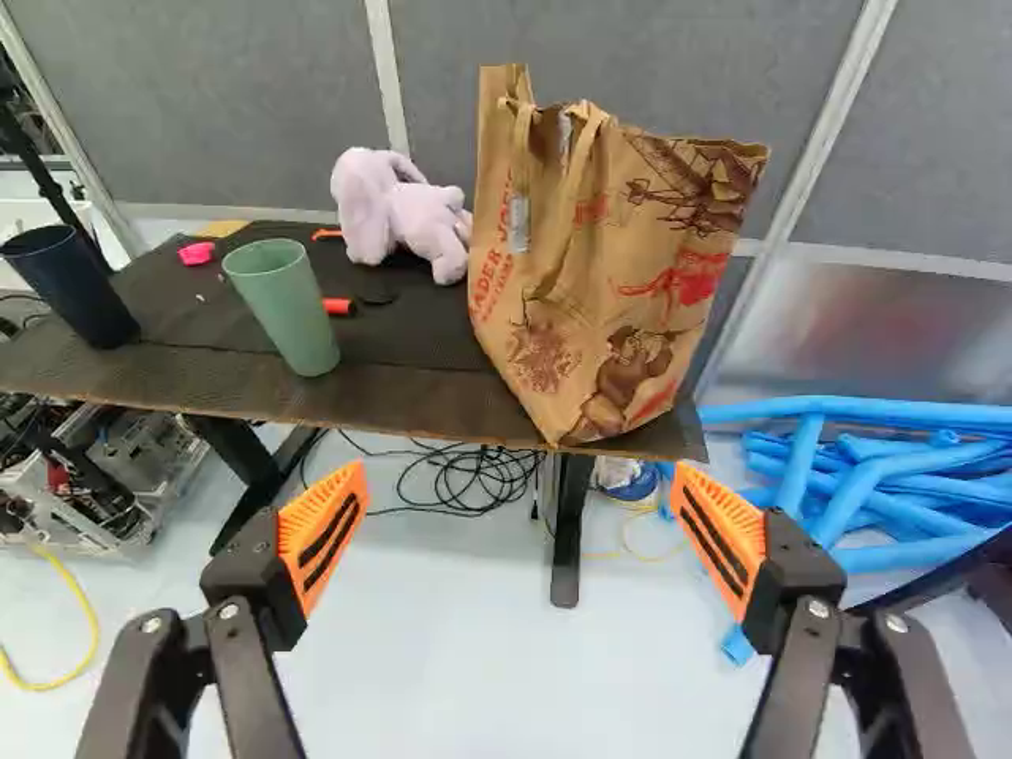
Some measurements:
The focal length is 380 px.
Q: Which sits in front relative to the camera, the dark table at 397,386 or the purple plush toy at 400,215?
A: The closer one is the dark table.
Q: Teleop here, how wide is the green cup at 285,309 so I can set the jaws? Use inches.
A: It's about 3.3 inches across.
